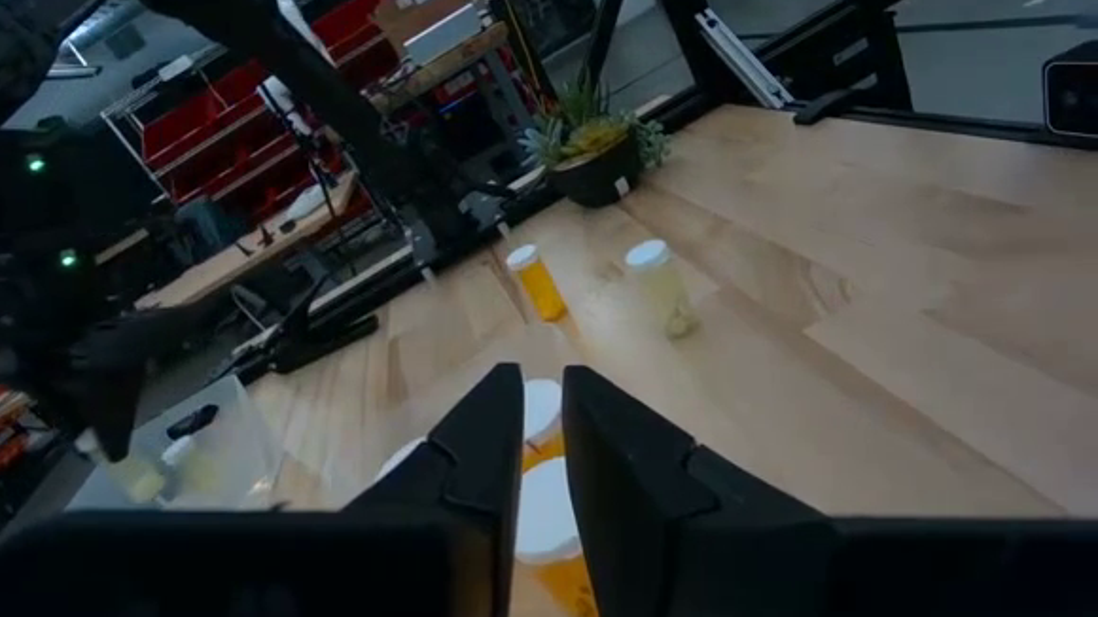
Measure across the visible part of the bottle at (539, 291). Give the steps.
Real size ≈ 6.6 cm
Opposite edges: (518, 248), (554, 321)
Apparent size = √((554 - 518)² + (321 - 248)²) = 81 px
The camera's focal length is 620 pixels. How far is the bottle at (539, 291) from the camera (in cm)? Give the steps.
Depth = focal length · real size / apparent size = 620 · 6.6 / 81 = 50.5 cm
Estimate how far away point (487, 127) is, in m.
3.406
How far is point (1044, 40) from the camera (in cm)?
211.1
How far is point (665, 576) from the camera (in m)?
0.062
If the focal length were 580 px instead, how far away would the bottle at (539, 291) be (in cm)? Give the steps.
Depth = focal length · real size / apparent size = 580 · 6.6 / 81 = 47.3 cm
